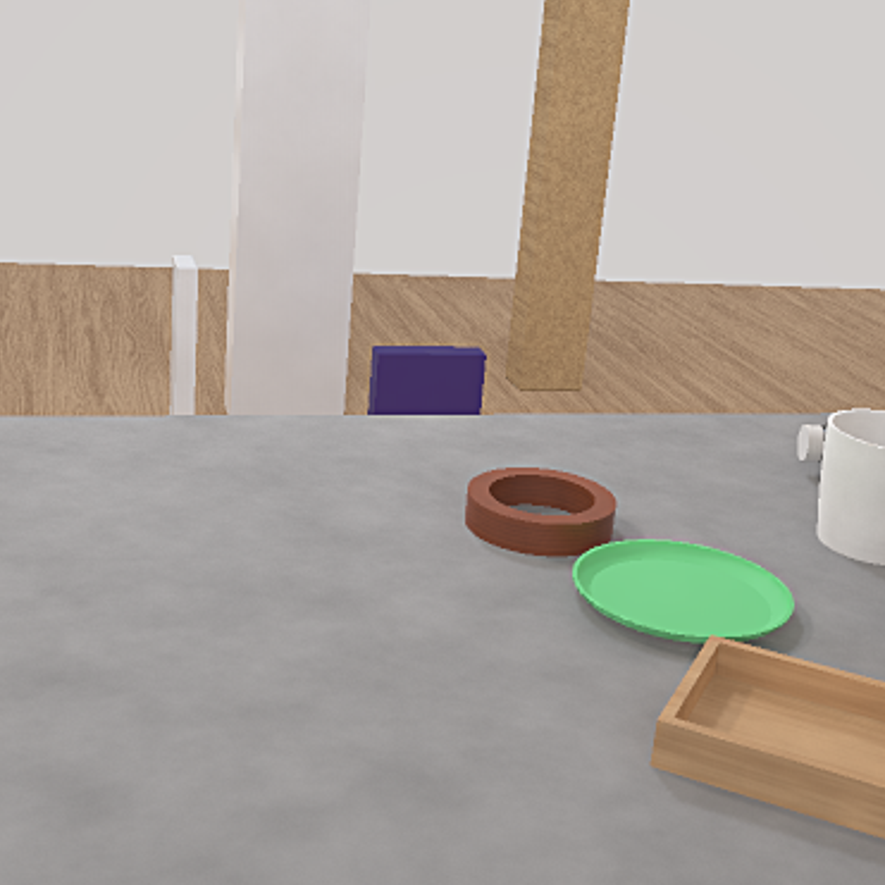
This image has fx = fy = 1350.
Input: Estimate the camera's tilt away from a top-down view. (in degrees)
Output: 71°
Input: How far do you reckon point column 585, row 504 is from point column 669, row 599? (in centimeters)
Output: 13.7 cm
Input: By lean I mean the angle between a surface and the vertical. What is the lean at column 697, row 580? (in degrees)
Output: 90°
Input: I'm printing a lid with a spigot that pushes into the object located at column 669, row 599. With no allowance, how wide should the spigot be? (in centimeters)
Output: 13.6 cm
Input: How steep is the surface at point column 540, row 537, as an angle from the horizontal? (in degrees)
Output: 90°
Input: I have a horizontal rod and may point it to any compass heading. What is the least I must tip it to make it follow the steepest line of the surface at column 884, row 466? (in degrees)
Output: 88°
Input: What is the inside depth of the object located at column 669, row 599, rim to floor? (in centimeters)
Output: 0.9 cm
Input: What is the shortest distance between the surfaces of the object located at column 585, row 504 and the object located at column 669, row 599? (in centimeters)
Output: 1.4 cm
